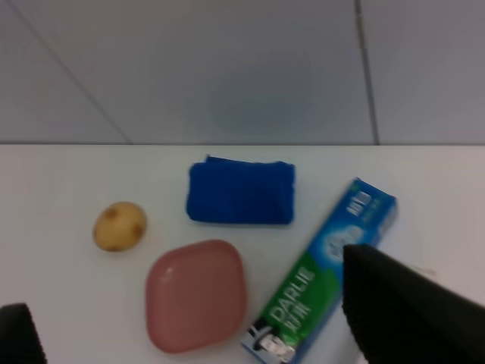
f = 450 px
Need to know how long the cloth near 231,191 is before moving on. Tell me briefly. Answer: Roughly 5.9 inches.
will need to grip the cloth near 231,191, how wide is it
Tell me briefly. Answer: About 3.4 inches across.
Could you estimate how far the cloth near 231,191 is from the camera? Tell me briefly. Answer: About 24.8 inches from the camera.
